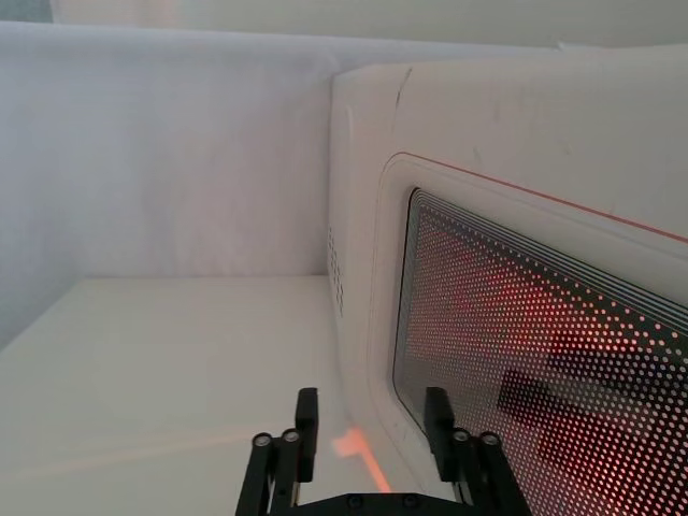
How far apart are pixel (70,452) and pixel (96,208) in real space, point to point? Answer in a sentence. The distance is about 314mm.
how far apart pixel (25,55) and pixel (147,29)
Answer in a sentence. I get 132mm.
Of the two, pixel (70,452) and pixel (103,55), which one is farther back? Tell me briefly. Probably pixel (103,55).
Guess how far pixel (206,20) is from the lens. Answer in a sentence. It's roughly 557mm from the lens.
For this image, determine the depth of pixel (147,29). Tell me briefly. Around 464mm.
What is the distance between the camera and pixel (25,55)? Answer in a sentence. The camera is 455mm from pixel (25,55).
What's the camera's distance to pixel (96,208)? Tell me briefly. 520mm from the camera.
